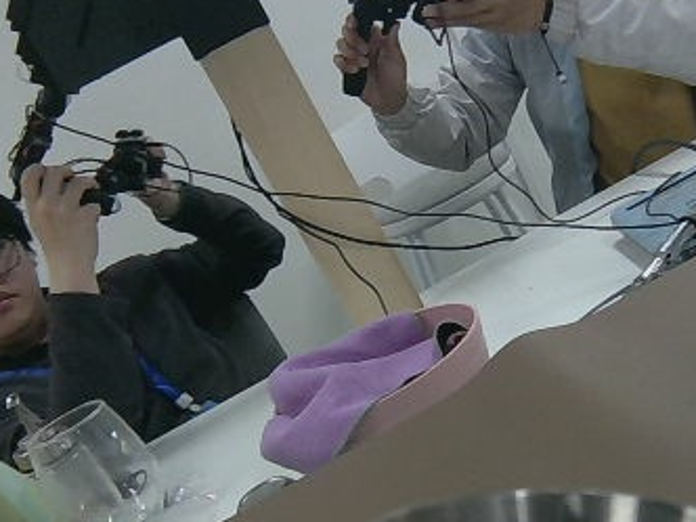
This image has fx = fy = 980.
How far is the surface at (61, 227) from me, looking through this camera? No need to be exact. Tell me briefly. Around 126 centimetres.
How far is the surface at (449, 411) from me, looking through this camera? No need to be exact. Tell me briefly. Around 62 centimetres.
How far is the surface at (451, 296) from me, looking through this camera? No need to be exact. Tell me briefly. Around 125 centimetres.
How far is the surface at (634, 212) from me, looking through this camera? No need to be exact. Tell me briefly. Around 108 centimetres.
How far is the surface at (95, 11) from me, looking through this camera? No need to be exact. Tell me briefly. Around 117 centimetres.
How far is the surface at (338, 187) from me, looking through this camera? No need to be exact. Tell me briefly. Around 122 centimetres.
